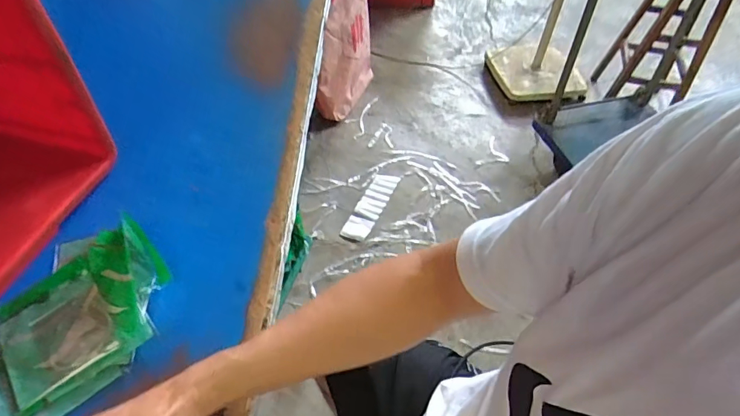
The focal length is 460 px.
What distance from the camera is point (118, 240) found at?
1.803 ft

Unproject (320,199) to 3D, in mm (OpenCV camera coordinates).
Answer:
(-168, -28, 1561)

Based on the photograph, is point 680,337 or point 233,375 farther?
point 233,375

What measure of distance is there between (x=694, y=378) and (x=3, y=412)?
0.545 metres

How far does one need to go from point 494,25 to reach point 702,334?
2.093 metres

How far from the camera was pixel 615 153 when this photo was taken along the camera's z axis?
11.47 inches

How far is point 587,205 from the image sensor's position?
0.986 ft

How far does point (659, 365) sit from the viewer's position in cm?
22.7

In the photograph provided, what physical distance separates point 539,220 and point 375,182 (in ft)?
4.286

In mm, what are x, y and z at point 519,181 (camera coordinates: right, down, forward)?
(517, -93, 1588)

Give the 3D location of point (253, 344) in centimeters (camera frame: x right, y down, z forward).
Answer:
(-9.9, 11.6, 38.8)

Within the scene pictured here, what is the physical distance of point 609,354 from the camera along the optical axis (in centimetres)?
26.0

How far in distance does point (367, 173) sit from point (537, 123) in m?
0.601

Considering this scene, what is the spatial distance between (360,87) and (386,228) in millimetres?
706

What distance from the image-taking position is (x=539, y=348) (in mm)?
328

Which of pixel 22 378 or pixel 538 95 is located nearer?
pixel 22 378

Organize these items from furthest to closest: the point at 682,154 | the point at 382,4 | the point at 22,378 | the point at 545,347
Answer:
the point at 382,4
the point at 22,378
the point at 545,347
the point at 682,154

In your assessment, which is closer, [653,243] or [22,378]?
[653,243]

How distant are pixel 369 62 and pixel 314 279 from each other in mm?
976

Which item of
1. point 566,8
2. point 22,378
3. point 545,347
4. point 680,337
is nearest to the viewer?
point 680,337

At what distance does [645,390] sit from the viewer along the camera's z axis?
9.10 inches

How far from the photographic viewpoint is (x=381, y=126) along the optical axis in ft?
5.927

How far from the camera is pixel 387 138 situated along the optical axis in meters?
1.763
